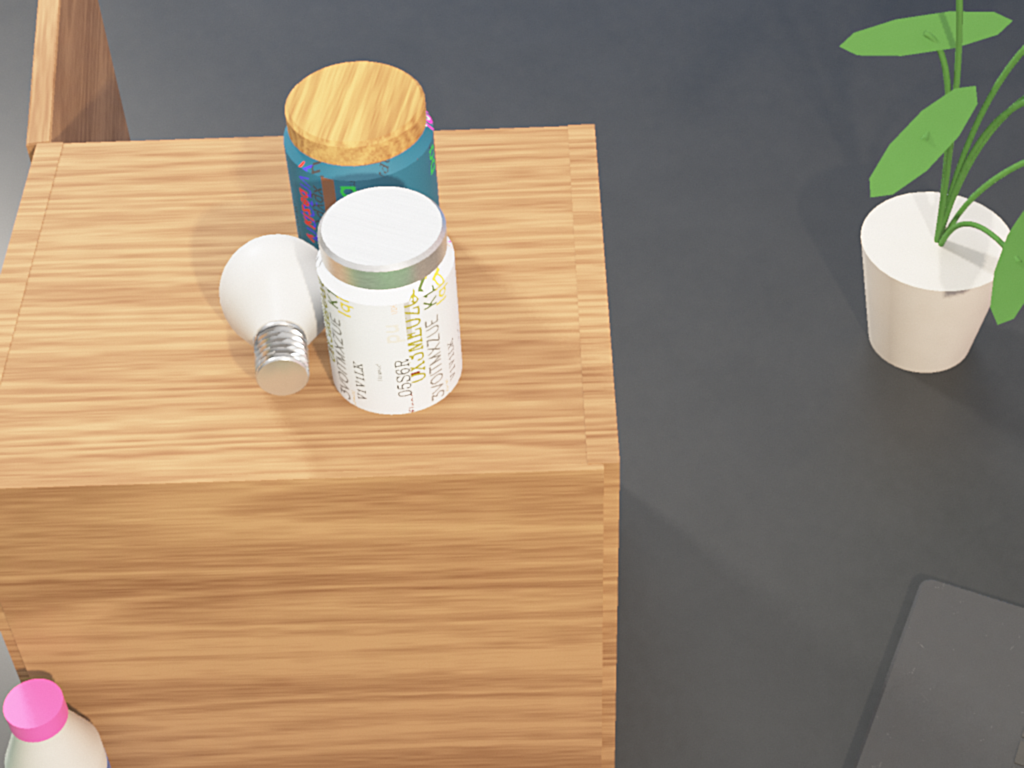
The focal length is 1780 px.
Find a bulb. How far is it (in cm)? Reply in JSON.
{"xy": [275, 308], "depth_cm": 84.3}
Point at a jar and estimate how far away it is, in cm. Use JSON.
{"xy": [389, 300], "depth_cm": 79.4}
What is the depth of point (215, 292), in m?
0.918
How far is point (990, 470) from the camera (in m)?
1.196
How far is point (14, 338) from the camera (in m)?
0.899
